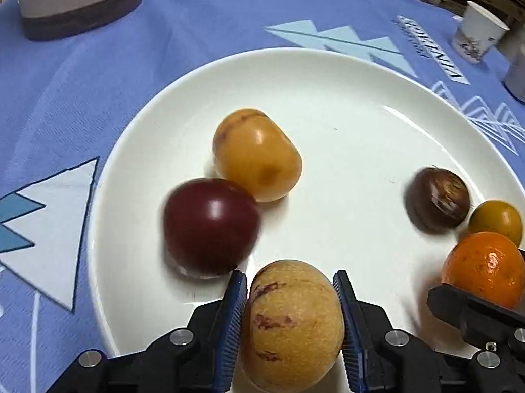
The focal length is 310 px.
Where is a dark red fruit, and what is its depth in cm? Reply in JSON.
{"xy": [212, 227], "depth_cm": 10.8}
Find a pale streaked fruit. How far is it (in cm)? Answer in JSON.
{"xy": [292, 327], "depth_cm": 8.1}
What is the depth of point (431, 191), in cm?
16.2
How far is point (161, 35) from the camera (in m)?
0.242
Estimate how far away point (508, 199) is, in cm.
18.2
